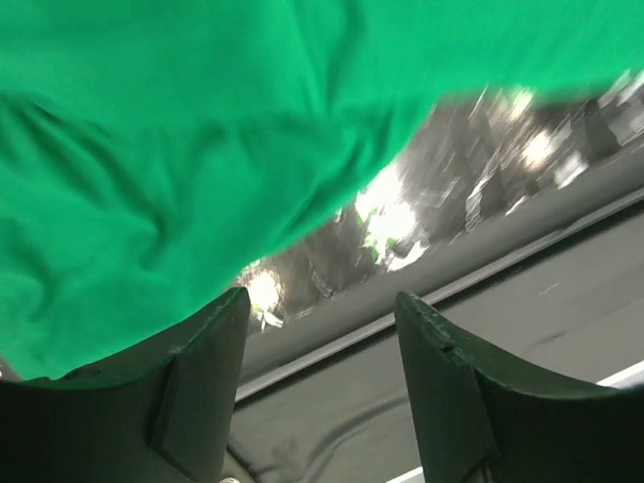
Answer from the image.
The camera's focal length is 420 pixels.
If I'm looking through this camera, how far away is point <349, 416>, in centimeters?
That's 27.7 centimeters.

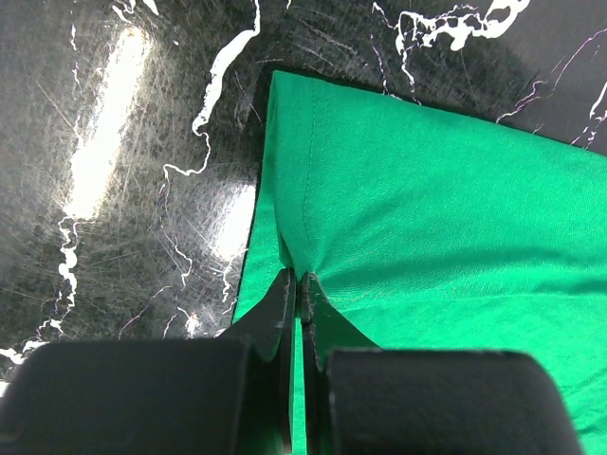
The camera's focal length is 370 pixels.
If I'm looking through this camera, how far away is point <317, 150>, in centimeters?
That's 17.8 centimeters.

